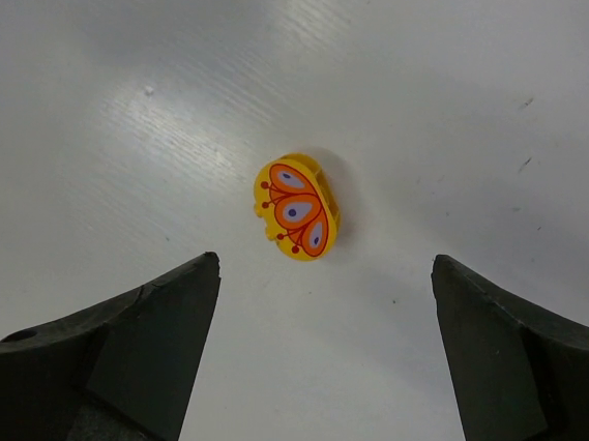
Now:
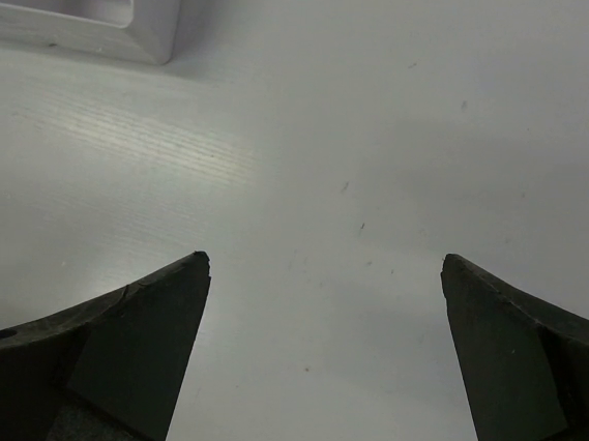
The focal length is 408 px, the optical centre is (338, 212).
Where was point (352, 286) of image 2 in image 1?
[484, 228]
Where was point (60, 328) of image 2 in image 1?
on the gripper
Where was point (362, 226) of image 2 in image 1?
[528, 160]
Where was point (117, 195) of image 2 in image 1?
[231, 18]
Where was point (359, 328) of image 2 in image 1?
hidden
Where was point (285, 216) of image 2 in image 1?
[435, 116]
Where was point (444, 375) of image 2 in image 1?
hidden
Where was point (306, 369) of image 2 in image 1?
[394, 300]
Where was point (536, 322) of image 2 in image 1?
on the gripper
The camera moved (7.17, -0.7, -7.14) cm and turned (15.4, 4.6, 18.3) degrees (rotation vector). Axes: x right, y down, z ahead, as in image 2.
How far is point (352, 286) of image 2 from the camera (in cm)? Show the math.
In image 1: (484, 228)
Lens distortion: small
With the camera's turn undone = (484, 228) rotated by (-15.4, -4.6, -18.3) degrees = (468, 295)
Shift in x = 468 − 352 = 116 px
Pixels from centre = 468 − 338 = 130 px
Depth = (focal length × move right − pixels from centre × move ahead) / shift = (408 × 7.17 − 130 × (-7.14)) / 116 = (2925.36 − (-928.2)) / 116 = 3853.56 / 116 = 33.2 cm
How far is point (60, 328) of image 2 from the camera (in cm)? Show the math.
In image 1: it moves with the camera, so can't triangulate
Depth by eye ≈ 8.0 cm
